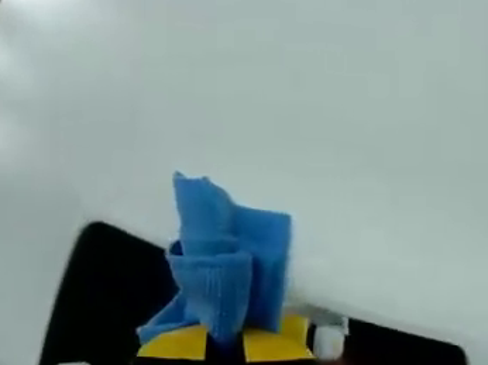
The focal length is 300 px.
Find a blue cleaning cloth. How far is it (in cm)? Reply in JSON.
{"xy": [227, 258], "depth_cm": 9.7}
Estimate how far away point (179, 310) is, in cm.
10.8
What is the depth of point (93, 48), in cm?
23.3
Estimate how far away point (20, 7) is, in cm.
35.9
